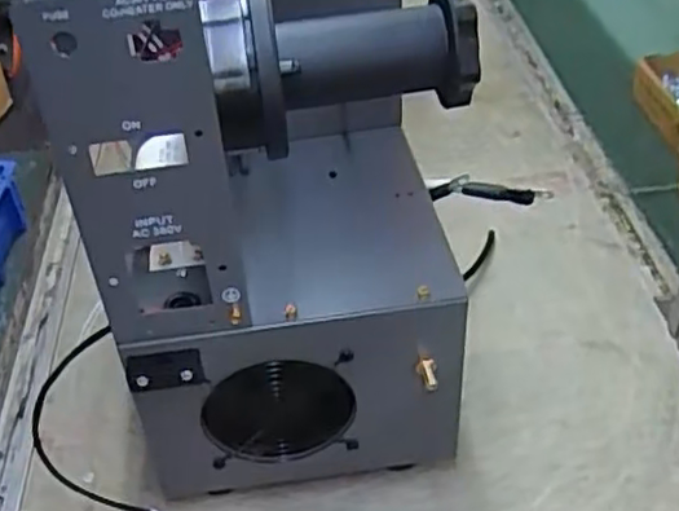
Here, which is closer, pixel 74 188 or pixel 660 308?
pixel 74 188

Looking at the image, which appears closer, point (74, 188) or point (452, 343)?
point (74, 188)

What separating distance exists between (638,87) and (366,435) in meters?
0.682

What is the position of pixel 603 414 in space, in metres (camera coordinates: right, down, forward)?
(0.229, 0.139, 0.749)

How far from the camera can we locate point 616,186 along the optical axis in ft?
3.389

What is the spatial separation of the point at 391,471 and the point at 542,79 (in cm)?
75.4

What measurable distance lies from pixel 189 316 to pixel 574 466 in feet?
1.194

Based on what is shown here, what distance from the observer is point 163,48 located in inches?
16.28

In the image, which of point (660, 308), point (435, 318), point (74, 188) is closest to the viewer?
point (74, 188)

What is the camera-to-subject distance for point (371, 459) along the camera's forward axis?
0.666 metres

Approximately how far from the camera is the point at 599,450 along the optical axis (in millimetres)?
721

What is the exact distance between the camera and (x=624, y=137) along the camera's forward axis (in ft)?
3.743

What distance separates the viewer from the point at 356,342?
57.6cm

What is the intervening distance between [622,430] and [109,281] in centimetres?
46.7

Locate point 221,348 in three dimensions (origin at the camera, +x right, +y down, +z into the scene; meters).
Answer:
(-0.080, 0.063, 0.557)

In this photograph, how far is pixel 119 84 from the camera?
427 mm

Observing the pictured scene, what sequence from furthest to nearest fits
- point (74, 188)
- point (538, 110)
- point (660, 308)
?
point (538, 110), point (660, 308), point (74, 188)

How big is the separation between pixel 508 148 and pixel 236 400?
626 millimetres

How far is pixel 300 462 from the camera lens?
656mm

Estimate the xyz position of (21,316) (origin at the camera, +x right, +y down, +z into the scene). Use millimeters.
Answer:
(-342, 65, 864)

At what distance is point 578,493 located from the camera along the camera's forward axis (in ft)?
2.265

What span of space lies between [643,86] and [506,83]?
180 millimetres

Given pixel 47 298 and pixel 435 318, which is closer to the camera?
pixel 435 318
